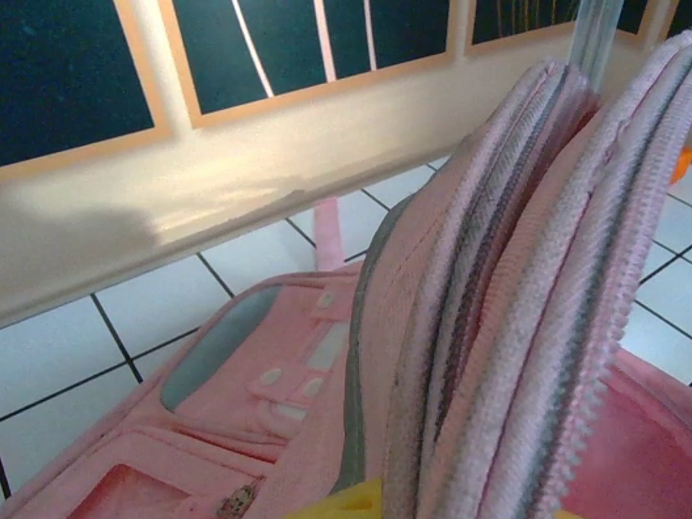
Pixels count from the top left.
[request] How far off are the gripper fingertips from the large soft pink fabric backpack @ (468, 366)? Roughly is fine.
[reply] 41 mm
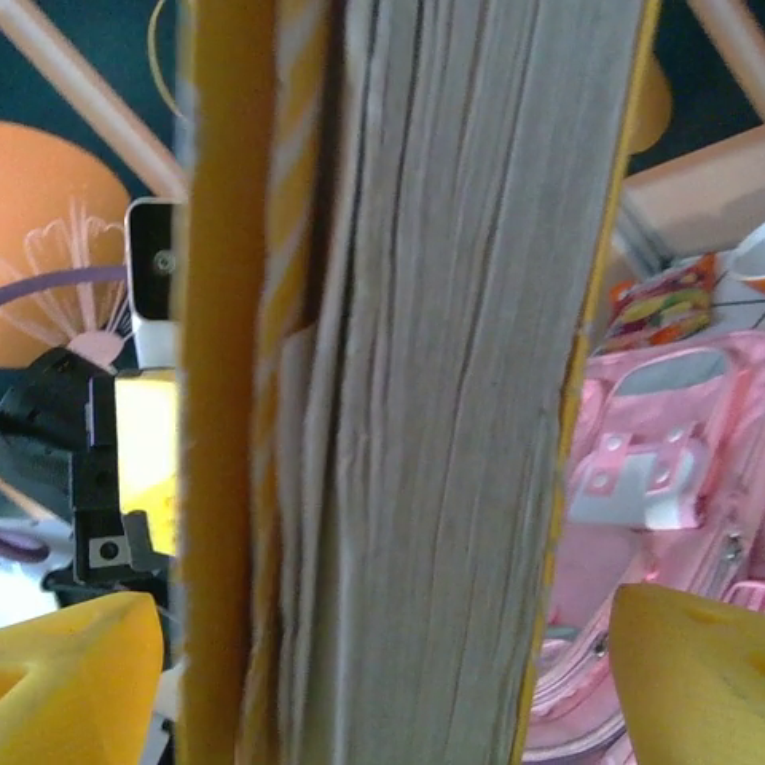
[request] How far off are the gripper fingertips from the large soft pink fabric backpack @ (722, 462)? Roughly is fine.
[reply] 384 mm
